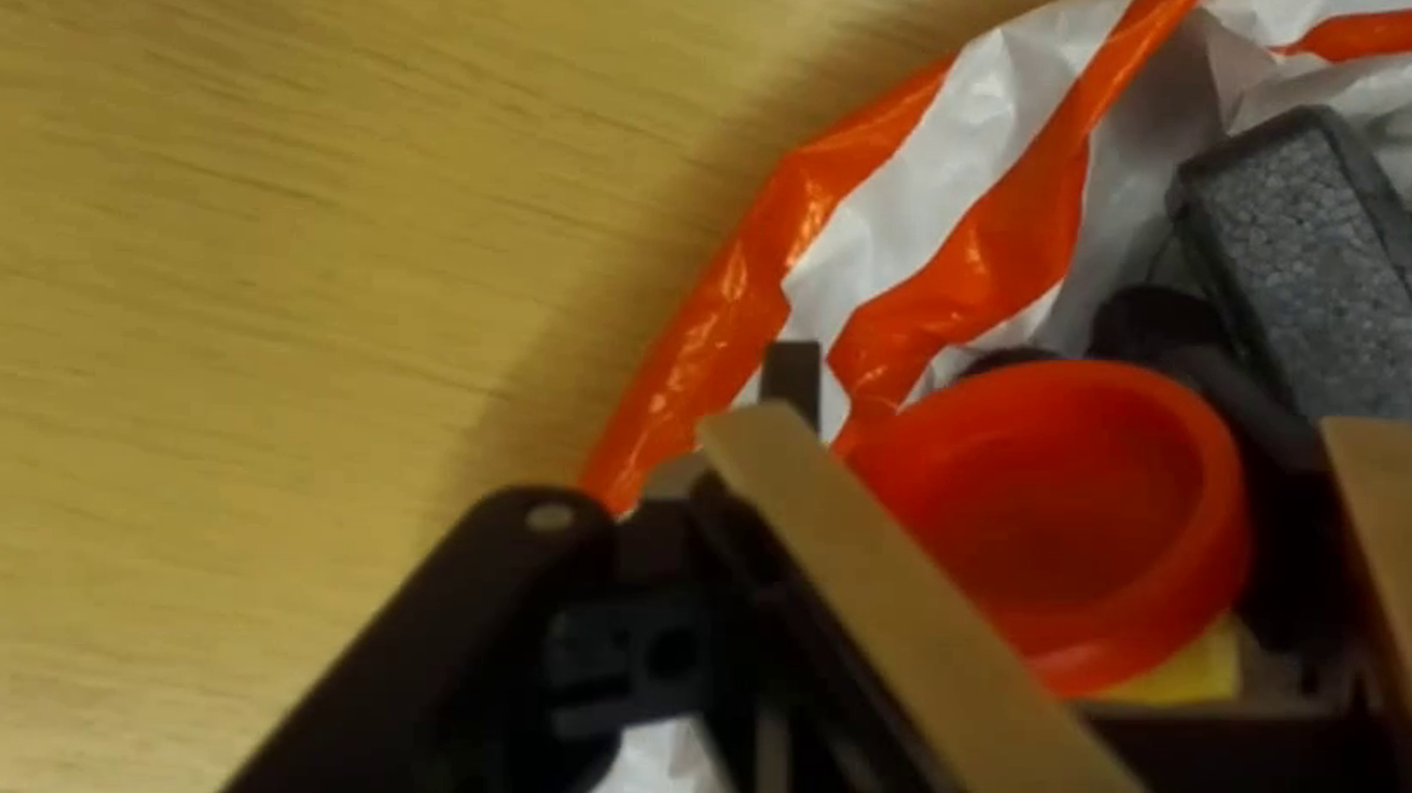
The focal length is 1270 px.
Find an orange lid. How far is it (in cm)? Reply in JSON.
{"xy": [1055, 471], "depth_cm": 14.1}
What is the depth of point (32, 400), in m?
0.242
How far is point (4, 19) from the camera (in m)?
0.226
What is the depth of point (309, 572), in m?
0.261
